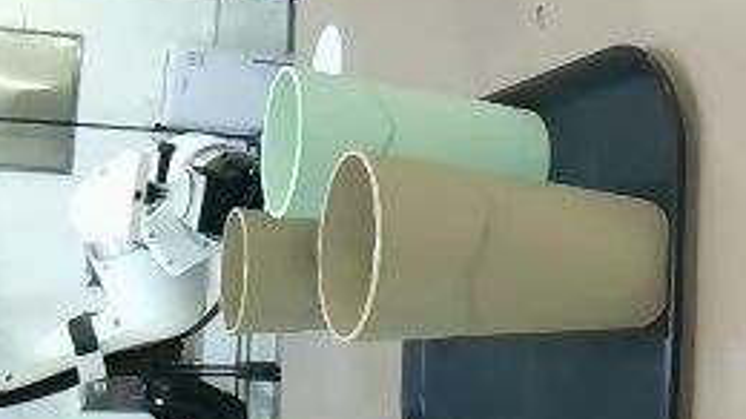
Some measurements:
Input: Estimate the true distance between the tan cup located at (431, 248) and the mint cup located at (325, 119).
Output: Approximately 14.6 cm.
Input: Is the tan cup located at (431, 248)'s width under 14 cm? Yes or no?
Output: Yes
Input: So which is further, the tan cup located at (431, 248) or the mint cup located at (325, 119)?
Output: The mint cup, by depth.
Input: The tan cup located at (431, 248) length?
Output: 16.8 cm.
